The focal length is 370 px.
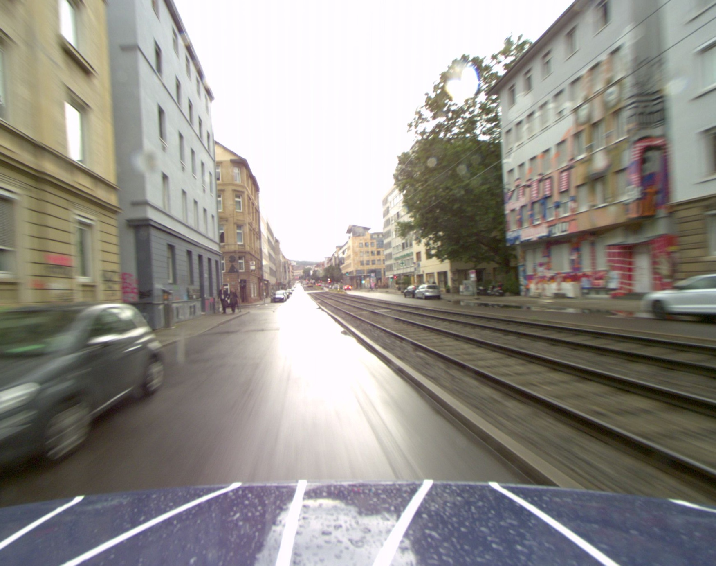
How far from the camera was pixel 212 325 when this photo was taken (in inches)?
663

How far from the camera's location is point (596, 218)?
80.4ft

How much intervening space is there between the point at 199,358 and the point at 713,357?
10480 mm

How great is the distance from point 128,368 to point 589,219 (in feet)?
88.1

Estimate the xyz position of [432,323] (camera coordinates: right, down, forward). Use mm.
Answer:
(2852, 1719, 16013)

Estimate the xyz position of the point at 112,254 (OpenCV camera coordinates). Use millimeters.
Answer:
(-8322, -955, 11405)

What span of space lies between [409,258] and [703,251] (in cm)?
5301

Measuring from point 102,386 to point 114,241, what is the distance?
9.86 meters

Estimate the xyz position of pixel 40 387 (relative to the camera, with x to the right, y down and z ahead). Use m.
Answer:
(-2.96, 0.97, 3.01)

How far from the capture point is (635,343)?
921 cm

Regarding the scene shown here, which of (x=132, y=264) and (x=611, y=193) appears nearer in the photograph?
(x=132, y=264)

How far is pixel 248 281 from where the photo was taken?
148 ft

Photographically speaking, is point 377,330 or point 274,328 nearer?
point 377,330

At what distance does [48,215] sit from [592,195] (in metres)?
27.1

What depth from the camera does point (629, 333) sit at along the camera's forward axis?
11841mm

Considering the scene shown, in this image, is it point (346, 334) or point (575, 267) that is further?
point (575, 267)

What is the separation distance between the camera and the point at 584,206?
2572cm

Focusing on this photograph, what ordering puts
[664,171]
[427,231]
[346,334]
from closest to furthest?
[346,334]
[664,171]
[427,231]

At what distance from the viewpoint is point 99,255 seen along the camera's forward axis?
1065 centimetres

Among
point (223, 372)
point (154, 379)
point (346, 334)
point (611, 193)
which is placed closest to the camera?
point (154, 379)

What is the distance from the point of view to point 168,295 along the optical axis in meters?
14.9

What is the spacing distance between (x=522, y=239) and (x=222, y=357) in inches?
1109

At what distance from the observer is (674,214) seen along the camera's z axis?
21580 millimetres
